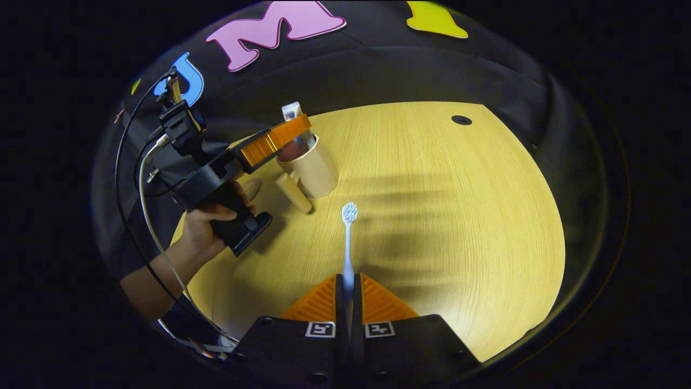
Between the spot at (315, 129) and the spot at (413, 125), the one lying at greater depth is the spot at (315, 129).
The distance from the camera to the spot at (308, 209) exceeds that to the spot at (453, 243) by 0.090 m.
The distance between the camera and the spot at (477, 202) comes out to 0.208 m.
The 3D distance between the spot at (424, 268) and the cup near (316, 170) comes to 0.223 m.
Between the spot at (424, 268) and the cup near (316, 170), the one that comes first in depth is the spot at (424, 268).
The 3D distance between the spot at (308, 209) and the spot at (477, 202) comes to 0.271 m.
Straight-line distance, the spot at (467, 134) to the spot at (315, 129): 0.422 m.
The spot at (413, 125) and the spot at (453, 243) sit about 0.314 m from each other.
